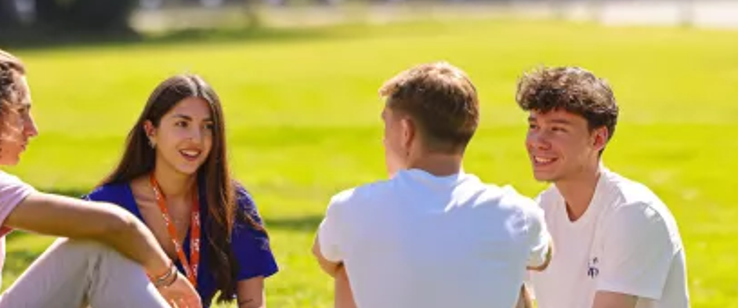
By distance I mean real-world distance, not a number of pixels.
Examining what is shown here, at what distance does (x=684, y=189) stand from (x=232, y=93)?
1280 cm

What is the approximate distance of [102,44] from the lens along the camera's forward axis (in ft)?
154

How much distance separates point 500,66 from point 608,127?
27.9m

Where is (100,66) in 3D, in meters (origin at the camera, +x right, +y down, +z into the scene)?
(-4.23, -1.38, 37.47)

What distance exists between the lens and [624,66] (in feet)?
114

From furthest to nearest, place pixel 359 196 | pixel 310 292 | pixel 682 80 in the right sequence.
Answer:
pixel 682 80 > pixel 310 292 > pixel 359 196

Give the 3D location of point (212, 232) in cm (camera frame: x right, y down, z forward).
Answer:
(-51, 25, 771)

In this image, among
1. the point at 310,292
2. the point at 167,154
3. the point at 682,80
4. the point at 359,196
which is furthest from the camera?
the point at 682,80

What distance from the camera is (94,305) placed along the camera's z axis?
6.78m

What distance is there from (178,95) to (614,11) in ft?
173

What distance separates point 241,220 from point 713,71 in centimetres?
2580

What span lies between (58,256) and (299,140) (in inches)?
677

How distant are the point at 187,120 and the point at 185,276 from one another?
0.49m

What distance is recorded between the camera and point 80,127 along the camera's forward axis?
25923 millimetres

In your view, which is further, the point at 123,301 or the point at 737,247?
the point at 737,247

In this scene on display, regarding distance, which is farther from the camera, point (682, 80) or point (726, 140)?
point (682, 80)

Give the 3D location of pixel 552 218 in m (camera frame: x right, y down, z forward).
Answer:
(0.55, 0.19, 7.17)

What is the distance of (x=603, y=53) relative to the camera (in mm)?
37786

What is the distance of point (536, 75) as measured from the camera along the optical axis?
22.9ft

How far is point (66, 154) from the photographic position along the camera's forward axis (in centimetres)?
2232

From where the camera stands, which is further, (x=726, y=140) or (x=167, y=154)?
(x=726, y=140)

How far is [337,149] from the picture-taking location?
22.8 m

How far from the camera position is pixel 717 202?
706 inches
